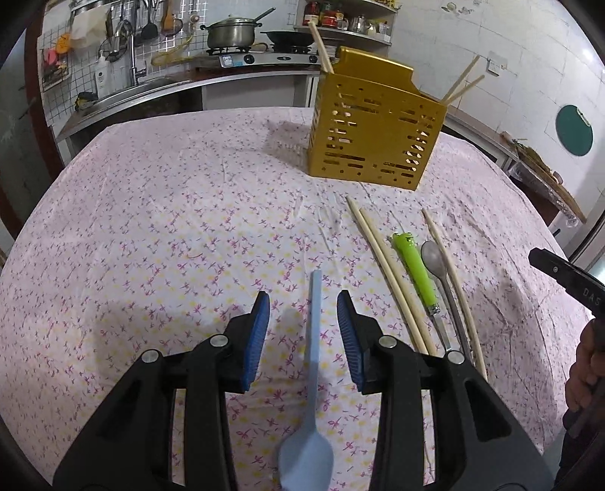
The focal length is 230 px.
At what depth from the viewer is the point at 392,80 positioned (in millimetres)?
249

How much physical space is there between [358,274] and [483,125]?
165.0cm

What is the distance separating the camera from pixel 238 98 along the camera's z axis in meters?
0.915

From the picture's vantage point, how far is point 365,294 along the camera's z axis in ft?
0.599

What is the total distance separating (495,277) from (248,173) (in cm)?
33.1

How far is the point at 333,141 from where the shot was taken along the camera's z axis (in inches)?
9.91

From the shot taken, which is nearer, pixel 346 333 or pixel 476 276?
pixel 346 333

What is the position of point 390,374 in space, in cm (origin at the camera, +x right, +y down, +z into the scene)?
(2.8, 4.2, 6.2)

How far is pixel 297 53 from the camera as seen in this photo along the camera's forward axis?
1.022 metres

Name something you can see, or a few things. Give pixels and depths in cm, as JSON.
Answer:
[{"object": "knife", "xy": [413, 267], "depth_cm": 19.8}, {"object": "caddy", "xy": [374, 132], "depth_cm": 24.0}, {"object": "tablecloth", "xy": [151, 211], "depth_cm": 21.0}, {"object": "spoon", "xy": [313, 363], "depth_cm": 14.1}]

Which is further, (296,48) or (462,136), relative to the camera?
(296,48)

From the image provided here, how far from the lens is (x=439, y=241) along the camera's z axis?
0.772ft

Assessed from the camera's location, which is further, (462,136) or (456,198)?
(462,136)

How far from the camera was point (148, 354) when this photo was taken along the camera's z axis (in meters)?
0.063

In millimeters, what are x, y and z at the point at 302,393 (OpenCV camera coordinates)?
(0, 97, 126)

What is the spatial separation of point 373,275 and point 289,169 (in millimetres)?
171

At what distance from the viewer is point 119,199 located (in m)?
0.216

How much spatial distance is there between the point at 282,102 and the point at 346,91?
3.635 ft
